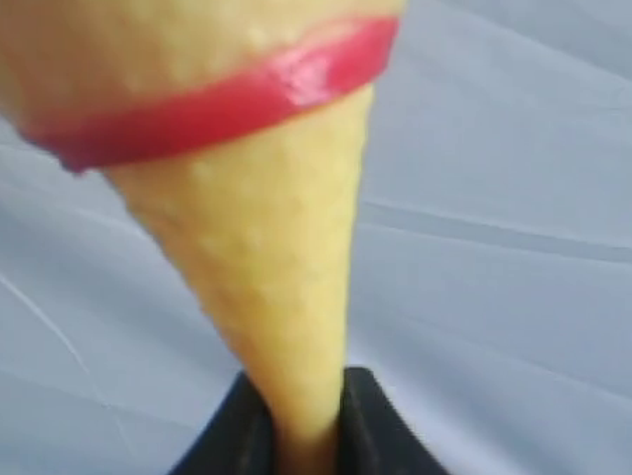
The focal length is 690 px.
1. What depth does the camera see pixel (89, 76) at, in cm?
Around 6.5 centimetres
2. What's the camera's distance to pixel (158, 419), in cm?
Around 73.6 centimetres
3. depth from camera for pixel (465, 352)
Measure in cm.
Around 62.7 centimetres
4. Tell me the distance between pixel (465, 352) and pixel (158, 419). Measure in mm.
Around 334 millimetres
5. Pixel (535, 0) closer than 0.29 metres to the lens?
No
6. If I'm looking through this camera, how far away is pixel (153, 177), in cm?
Around 7.5 centimetres
